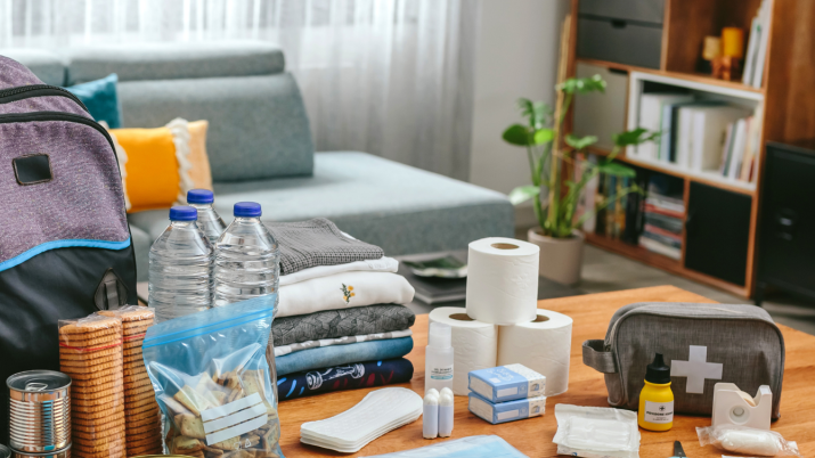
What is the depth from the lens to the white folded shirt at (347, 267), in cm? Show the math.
Opposite edges: (279, 278), (398, 262)
Physical span parallel to the image plane ≈ 15.7 cm
Span in the image = √((398 − 279)² + (278 − 262)²) = 120 px
Focal length ≈ 1030 px
Depth = focal length × physical span ÷ span in the image = 1030 × 15.7 ÷ 120 = 134.8 cm
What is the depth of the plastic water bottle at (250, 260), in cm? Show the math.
Opposite edges: (246, 201), (245, 299)
Physical span parallel to the image plane ≈ 11.3 cm
Span in the image = √((246 − 245)² + (299 − 201)²) = 98 px
Depth = focal length × physical span ÷ span in the image = 1030 × 11.3 ÷ 98 = 118.8 cm
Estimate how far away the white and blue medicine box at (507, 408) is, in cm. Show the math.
Opposite edges: (467, 407), (545, 411)
Physical span parallel to the image plane ≈ 9.5 cm
Span in the image = √((545 − 467)² + (411 − 407)²) = 78 px
Depth = focal length × physical span ÷ span in the image = 1030 × 9.5 ÷ 78 = 125.4 cm
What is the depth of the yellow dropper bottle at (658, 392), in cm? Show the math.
Opposite edges: (660, 353), (654, 430)
Physical span parallel to the image plane ≈ 9.2 cm
Span in the image = √((660 − 654)² + (430 − 353)²) = 77 px
Depth = focal length × physical span ÷ span in the image = 1030 × 9.2 ÷ 77 = 123.1 cm
